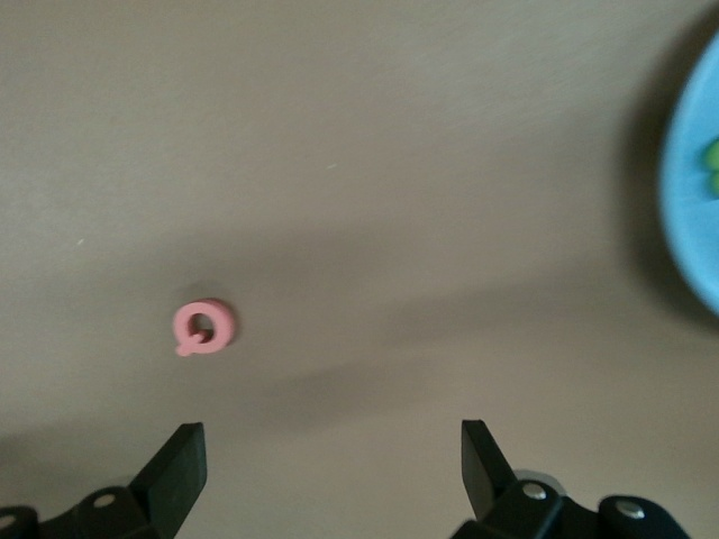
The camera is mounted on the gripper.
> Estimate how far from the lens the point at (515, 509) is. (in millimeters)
97 millimeters
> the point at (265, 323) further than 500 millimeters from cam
nope
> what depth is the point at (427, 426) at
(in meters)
0.272 meters
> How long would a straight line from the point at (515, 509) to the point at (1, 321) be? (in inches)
12.0 inches
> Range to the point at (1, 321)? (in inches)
10.3 inches
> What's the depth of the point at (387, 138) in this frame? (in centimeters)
23.0 centimeters
